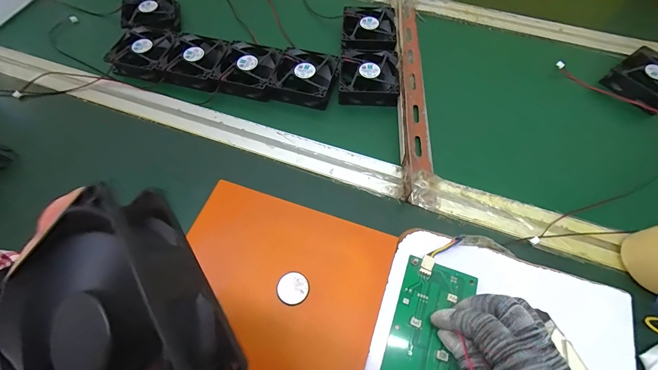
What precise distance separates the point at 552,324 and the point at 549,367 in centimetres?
9.2

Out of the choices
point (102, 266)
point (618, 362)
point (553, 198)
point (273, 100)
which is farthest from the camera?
point (553, 198)

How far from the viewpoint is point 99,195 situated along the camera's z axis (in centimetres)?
10.4

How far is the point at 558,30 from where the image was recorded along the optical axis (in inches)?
19.02

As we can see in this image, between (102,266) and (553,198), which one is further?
(553,198)

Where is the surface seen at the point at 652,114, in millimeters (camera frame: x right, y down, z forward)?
(427, -93, 412)

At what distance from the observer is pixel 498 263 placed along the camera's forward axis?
0.988 feet

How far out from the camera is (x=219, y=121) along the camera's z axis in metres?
0.407

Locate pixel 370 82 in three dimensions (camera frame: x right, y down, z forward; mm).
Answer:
(57, -138, 423)

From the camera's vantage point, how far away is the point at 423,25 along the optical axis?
49.5 centimetres

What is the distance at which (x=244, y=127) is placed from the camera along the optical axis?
403mm

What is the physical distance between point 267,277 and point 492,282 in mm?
211

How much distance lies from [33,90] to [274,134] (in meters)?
0.353

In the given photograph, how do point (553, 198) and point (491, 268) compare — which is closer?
point (491, 268)

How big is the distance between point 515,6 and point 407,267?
59.6 cm

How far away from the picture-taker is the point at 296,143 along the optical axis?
391 millimetres

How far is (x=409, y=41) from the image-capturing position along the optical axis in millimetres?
473

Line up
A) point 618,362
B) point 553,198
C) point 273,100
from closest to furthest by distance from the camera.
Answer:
point 618,362, point 273,100, point 553,198

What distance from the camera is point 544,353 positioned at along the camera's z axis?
20.9 centimetres

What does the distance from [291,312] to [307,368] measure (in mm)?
46

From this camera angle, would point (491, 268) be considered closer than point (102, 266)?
No

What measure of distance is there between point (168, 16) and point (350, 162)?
375 millimetres

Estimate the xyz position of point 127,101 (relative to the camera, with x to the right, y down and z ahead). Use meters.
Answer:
(-0.273, -0.113, 0.422)
